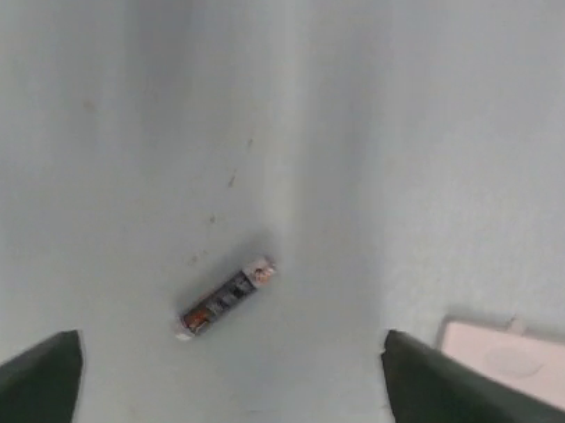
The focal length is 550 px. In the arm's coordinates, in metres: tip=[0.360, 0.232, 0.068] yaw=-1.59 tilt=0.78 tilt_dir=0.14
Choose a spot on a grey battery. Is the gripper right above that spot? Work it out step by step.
Grey battery: pixel (226, 298)
Going straight down, the gripper lands at: (252, 310)
Gap right in the picture ≈ -0.009 m
Gap up in the picture ≈ 0.004 m
Picture right, in the arm's axes = (cos(yaw), sin(yaw)) = (cos(-1.59), sin(-1.59)) = (-0.019, -1.000)
Picture up, in the arm's axes = (-sin(yaw), cos(yaw)) = (1.000, -0.019)
Move = gap right × picture right + gap up × picture up = -0.009 × (-0.019, -1.000) + 0.004 × (1.000, -0.019) = (0.004, 0.009) m
Goal = tip + move = (0.360, 0.232) + (0.004, 0.009) = (0.364, 0.241) m
Distance to move = √(0.004² + 0.009²) = 0.010 m
Lined up (within 0.02 m)? 0.010 < 0.02, so yes
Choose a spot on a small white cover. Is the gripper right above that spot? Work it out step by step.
Small white cover: pixel (514, 362)
Going straight down, the gripper lands at: (252, 310)
Gap right in the picture ≈ 0.092 m
Gap up in the picture ≈ -0.018 m
Picture right, in the arm's axes = (cos(yaw), sin(yaw)) = (cos(-1.59), sin(-1.59)) = (-0.019, -1.000)
Picture up, in the arm's axes = (-sin(yaw), cos(yaw)) = (1.000, -0.019)
Move = gap right × picture right + gap up × picture up = 0.092 × (-0.019, -1.000) + (-0.018) × (1.000, -0.019) = (-0.020, -0.092) m
Goal = tip + move = (0.360, 0.232) + (-0.020, -0.092) = (0.340, 0.140) m
Distance to move = √((-0.020)² + (-0.092)²) = 0.094 m
Lined up (within 0.02 m)? 0.094 ≥ 0.02, so no
